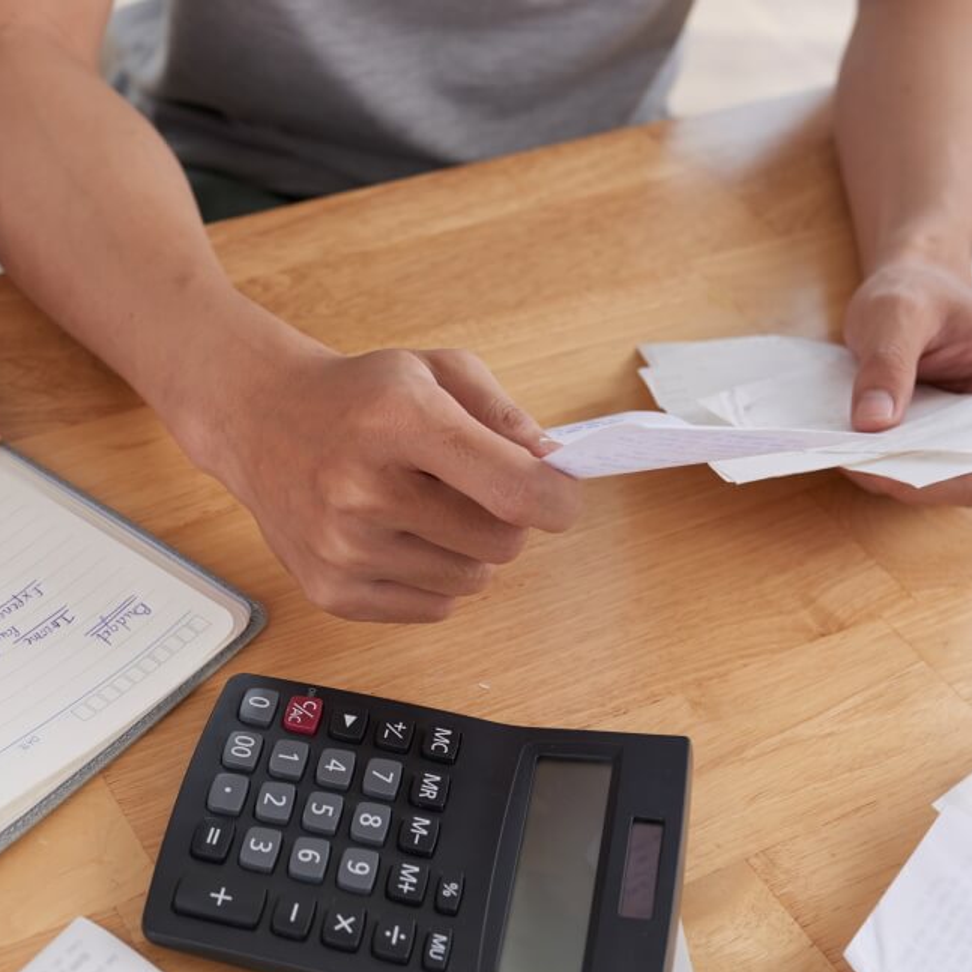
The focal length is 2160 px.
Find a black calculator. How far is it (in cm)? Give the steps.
Location: (428, 858)
Edges: (170, 819), (678, 897)
Size in pixels = √((678 - 170)² + (897 - 819)²) = 514 px
Physical size ≈ 13.7 cm
Depth = focal length × physical size / size in pixels = 2160 × 13.7 / 514 = 57.6 cm
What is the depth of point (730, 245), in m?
0.812
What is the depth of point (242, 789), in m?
0.592
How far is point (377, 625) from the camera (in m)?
0.659
